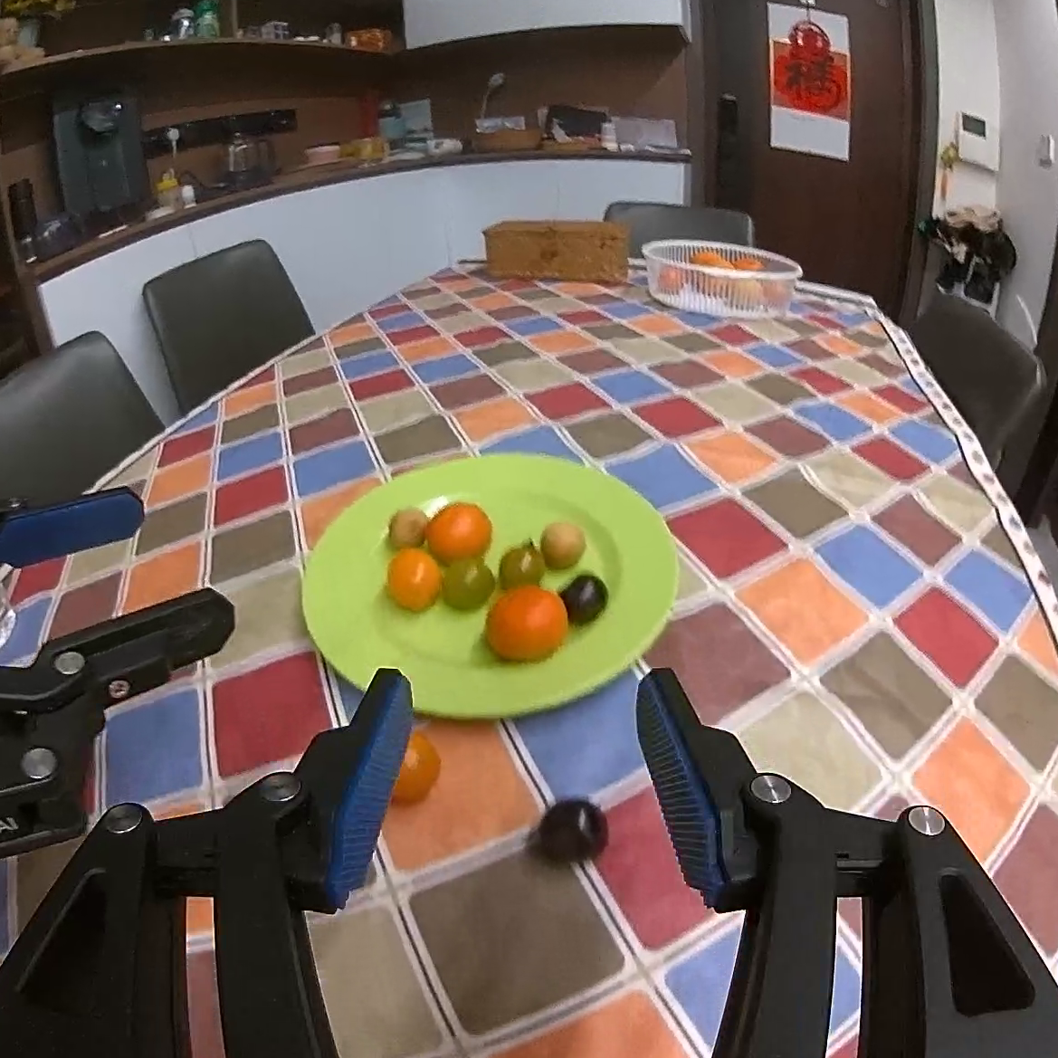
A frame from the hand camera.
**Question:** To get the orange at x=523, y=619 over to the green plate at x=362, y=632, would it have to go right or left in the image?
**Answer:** left

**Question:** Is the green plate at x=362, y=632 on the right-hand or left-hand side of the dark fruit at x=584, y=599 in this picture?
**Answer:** left

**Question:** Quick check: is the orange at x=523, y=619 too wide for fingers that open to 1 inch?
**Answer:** yep

